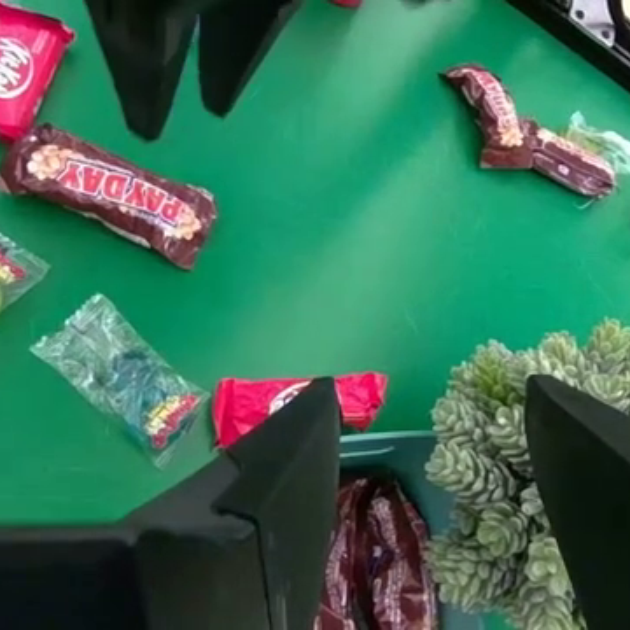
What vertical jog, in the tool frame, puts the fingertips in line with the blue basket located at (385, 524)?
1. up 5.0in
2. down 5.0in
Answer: 2. down 5.0in
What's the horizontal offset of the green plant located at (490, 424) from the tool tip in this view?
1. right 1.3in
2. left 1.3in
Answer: 1. right 1.3in
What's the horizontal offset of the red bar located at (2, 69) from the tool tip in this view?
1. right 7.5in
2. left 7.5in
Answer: 2. left 7.5in
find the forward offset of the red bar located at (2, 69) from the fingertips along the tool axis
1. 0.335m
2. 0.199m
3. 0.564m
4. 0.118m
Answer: 2. 0.199m
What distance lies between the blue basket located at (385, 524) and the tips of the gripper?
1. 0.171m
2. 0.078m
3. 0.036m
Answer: 1. 0.171m
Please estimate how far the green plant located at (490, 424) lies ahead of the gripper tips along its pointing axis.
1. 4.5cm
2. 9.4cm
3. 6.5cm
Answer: 2. 9.4cm
